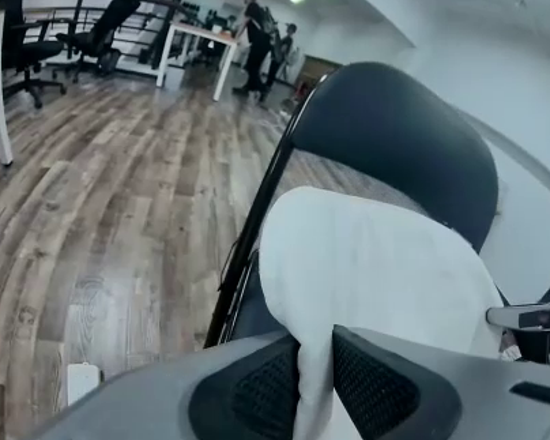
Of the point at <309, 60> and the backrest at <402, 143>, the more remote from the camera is the point at <309, 60>.
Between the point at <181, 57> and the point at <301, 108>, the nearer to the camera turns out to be the point at <301, 108>.
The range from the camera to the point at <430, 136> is 8.9 in.
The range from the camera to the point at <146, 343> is 17.9 in.
